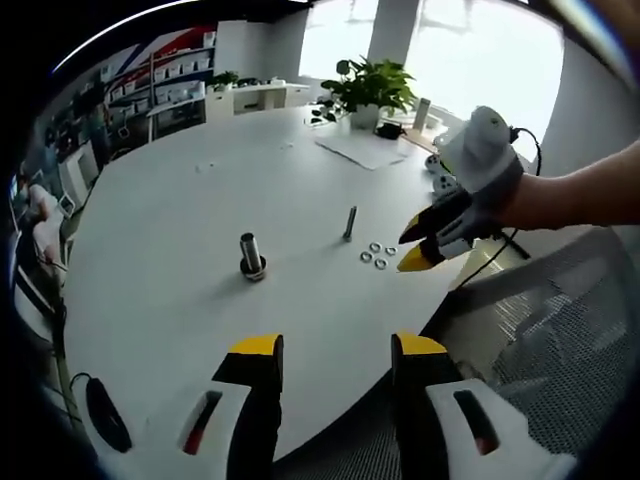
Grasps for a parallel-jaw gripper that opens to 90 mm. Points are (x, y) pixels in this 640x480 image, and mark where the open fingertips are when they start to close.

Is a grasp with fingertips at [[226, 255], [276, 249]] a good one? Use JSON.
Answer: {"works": true}

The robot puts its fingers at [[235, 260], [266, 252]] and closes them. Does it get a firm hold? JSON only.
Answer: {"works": true}

